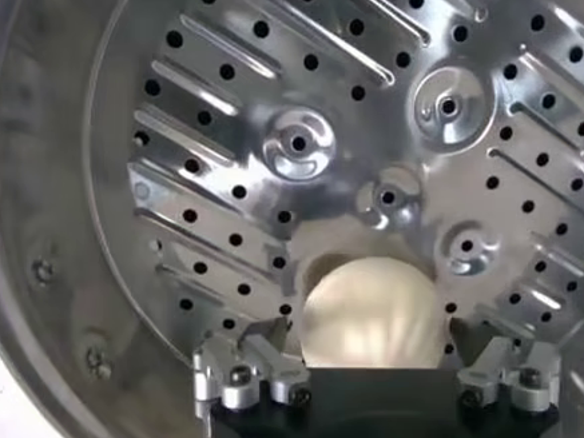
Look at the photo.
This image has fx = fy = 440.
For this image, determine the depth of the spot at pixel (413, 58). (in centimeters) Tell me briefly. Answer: About 19.4cm.
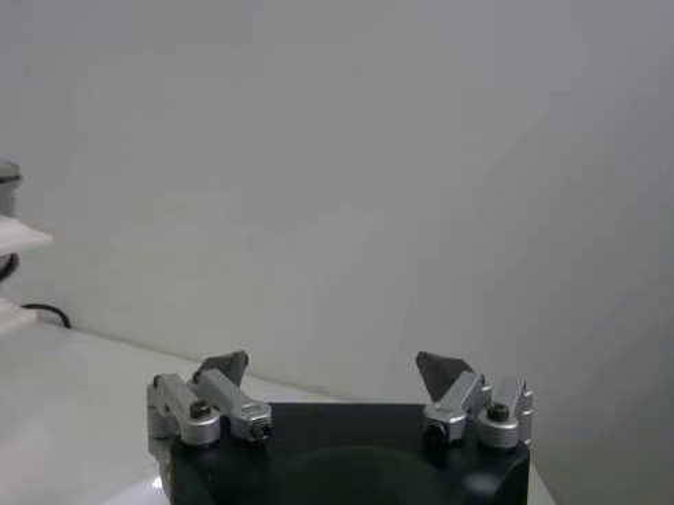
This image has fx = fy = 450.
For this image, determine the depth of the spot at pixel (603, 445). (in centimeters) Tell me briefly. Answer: About 53.6cm.
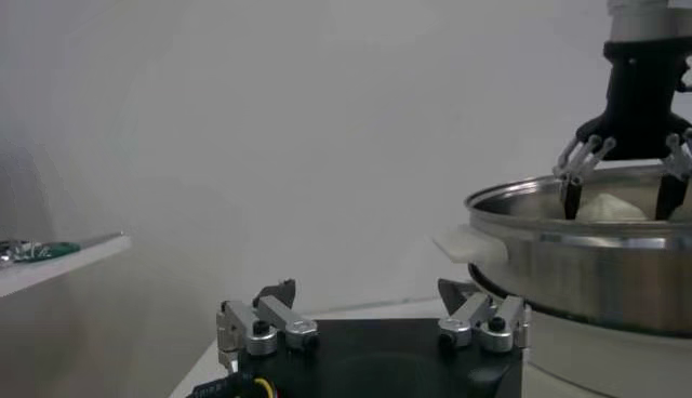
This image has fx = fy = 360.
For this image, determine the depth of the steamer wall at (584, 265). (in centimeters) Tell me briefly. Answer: About 23.9cm.
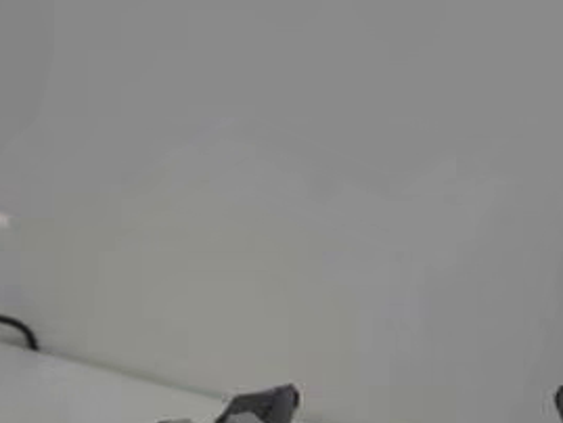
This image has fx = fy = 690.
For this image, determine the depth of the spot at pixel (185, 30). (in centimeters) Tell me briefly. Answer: About 58.7cm.
